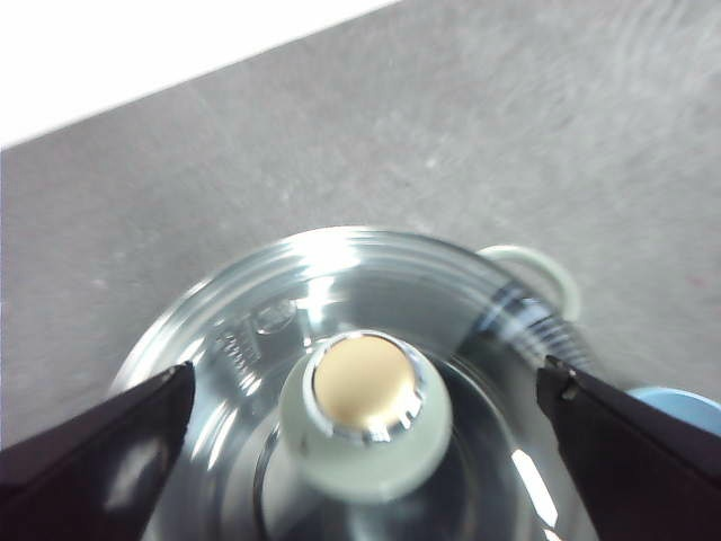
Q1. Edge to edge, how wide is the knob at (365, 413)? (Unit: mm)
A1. 66 millimetres

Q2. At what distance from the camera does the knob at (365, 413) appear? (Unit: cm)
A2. Depth: 18.4 centimetres.

